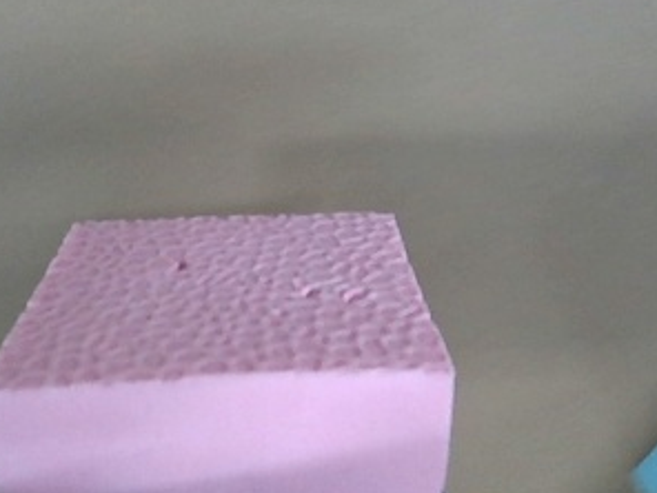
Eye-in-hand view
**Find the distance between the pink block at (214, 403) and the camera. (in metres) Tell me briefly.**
Around 0.105 meters.

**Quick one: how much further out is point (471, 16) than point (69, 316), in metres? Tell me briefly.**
Around 0.087 meters deeper.

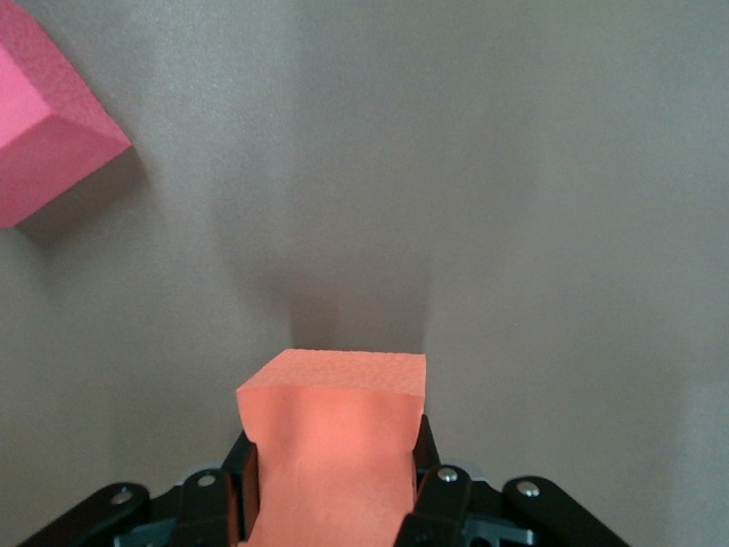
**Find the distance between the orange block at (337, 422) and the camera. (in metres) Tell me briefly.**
Around 0.139 meters.

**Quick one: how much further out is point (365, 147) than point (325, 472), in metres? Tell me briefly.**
Around 0.057 meters deeper.

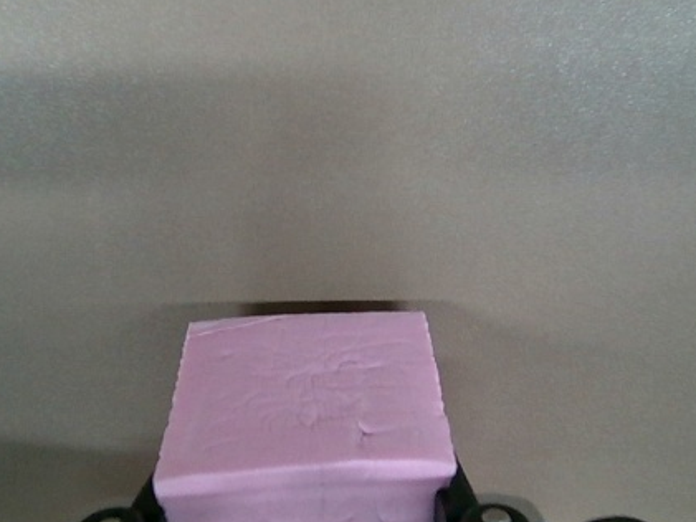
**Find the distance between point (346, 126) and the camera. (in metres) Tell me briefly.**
Around 0.176 meters.

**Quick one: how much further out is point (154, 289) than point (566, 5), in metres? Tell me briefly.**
Around 0.026 meters deeper.

